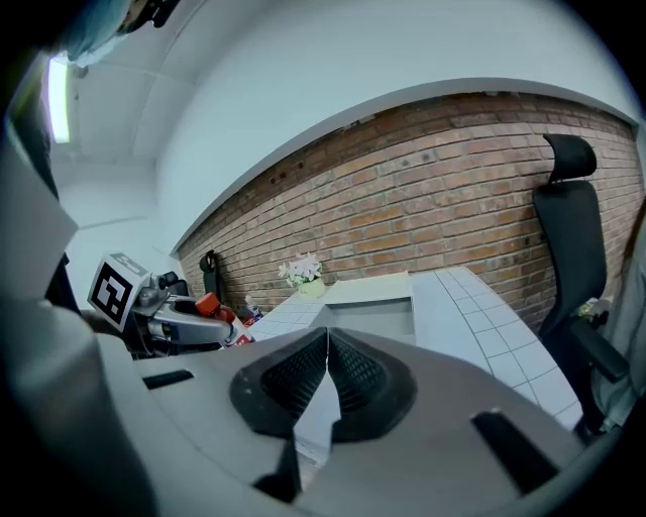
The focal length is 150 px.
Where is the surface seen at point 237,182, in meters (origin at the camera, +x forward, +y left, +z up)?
(0.749, 0.494, 0.416)

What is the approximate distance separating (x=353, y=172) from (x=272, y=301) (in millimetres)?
940

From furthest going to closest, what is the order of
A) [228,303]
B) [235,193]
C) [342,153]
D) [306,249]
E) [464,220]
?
[228,303] → [235,193] → [306,249] → [342,153] → [464,220]

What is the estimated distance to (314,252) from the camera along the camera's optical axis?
2.544ft

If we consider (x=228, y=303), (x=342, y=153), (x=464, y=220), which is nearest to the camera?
(x=464, y=220)

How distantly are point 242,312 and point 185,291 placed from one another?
1.350 metres

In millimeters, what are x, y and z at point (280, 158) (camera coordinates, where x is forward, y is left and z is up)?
(664, 221, 482)

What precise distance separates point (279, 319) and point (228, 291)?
3.425 feet

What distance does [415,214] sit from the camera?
1.766 ft

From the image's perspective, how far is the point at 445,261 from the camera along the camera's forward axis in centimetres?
52.1

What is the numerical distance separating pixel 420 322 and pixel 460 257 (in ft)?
1.273

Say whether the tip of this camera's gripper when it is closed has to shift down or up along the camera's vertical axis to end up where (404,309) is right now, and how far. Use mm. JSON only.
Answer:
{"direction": "down", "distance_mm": 87}

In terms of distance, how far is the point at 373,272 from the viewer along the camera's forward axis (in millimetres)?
666

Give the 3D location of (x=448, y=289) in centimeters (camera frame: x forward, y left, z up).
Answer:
(39.4, -38.6, -10.5)

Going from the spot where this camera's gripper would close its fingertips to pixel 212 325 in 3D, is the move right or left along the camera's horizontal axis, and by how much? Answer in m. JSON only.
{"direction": "left", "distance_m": 0.126}

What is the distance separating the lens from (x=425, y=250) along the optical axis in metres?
0.551

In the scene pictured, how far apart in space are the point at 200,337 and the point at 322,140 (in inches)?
31.79

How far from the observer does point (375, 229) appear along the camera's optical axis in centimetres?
62.0

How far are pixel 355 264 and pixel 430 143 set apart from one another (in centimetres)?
59.8

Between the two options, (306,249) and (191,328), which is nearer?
(191,328)

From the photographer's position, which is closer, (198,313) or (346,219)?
(198,313)

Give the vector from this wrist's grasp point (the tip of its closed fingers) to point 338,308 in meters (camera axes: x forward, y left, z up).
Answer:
(0.331, -0.048, -0.104)

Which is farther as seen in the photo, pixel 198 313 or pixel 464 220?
pixel 464 220

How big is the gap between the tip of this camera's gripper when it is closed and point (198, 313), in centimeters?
21.3

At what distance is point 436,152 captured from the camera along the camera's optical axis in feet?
1.452

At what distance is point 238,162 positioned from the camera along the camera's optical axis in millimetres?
689

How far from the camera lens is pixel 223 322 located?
0.163 metres
